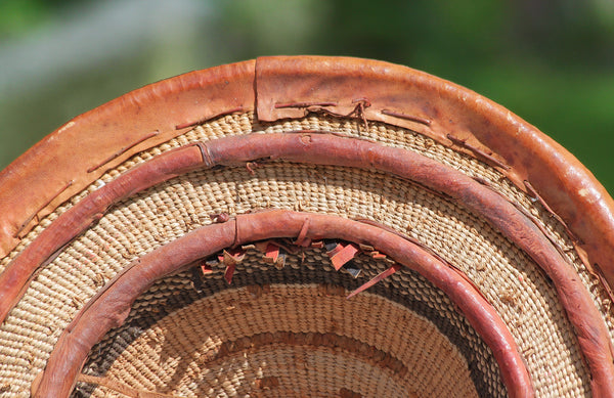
Need the small leather splinter near (376, 279)'s length.
A) 1.1 inches
B) 5.6 inches
C) 3.2 inches
D) 1.8 inches
Answer: A
Looking at this photo, what's the depth of the small leather splinter near (376, 279)?
A) 8.0 inches
B) 16.2 inches
Answer: B
